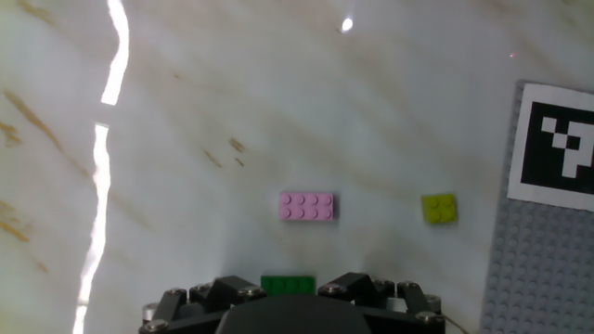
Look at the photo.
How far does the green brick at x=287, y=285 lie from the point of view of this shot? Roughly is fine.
About 25 cm from the camera.
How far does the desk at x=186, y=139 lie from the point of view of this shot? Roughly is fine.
About 26 cm from the camera.
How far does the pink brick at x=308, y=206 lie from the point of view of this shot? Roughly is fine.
About 25 cm from the camera.
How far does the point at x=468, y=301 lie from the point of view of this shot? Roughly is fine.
About 26 cm from the camera.
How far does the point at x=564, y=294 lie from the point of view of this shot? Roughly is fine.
About 26 cm from the camera.
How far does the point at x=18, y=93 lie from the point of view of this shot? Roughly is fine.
About 26 cm from the camera.
